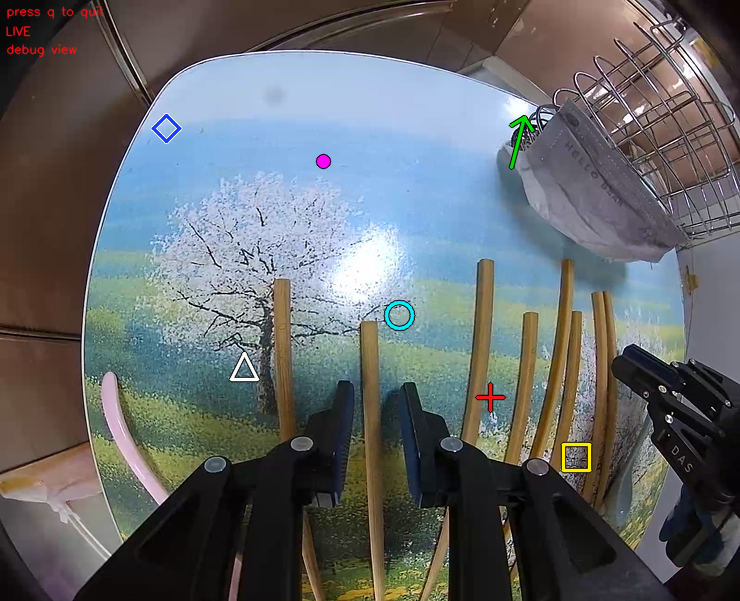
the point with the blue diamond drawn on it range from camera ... 12.1 cm
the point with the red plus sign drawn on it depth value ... 14.1 cm
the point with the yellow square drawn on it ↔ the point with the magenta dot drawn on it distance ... 25.7 cm
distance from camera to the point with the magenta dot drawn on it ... 13.8 cm
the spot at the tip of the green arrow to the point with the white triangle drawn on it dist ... 27.5 cm
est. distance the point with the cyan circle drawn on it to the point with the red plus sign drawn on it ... 6.7 cm
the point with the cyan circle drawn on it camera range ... 13.7 cm
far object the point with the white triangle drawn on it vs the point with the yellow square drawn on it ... the point with the yellow square drawn on it
